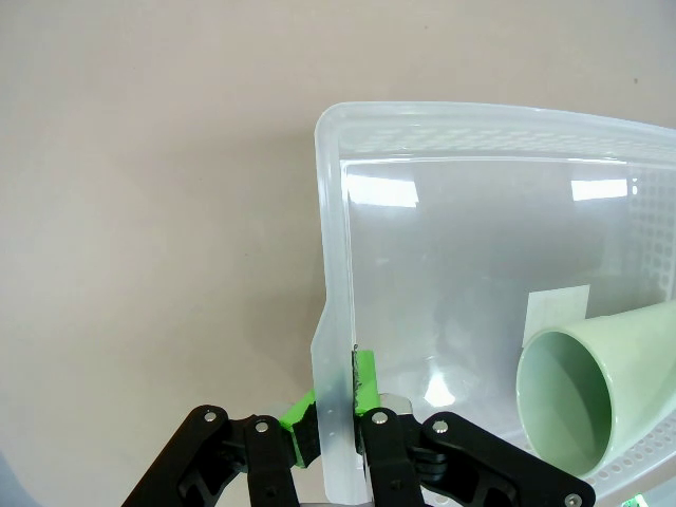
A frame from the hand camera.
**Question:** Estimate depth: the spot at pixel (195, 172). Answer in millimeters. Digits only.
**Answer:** 216

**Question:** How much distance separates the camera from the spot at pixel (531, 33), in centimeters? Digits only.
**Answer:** 18.5

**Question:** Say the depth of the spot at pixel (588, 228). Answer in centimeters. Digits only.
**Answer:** 19.4

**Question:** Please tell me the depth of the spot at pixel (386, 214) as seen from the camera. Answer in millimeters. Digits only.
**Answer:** 201

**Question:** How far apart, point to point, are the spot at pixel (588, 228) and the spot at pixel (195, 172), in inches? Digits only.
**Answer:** 9.4

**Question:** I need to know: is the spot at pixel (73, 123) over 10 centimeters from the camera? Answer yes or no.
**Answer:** Yes.

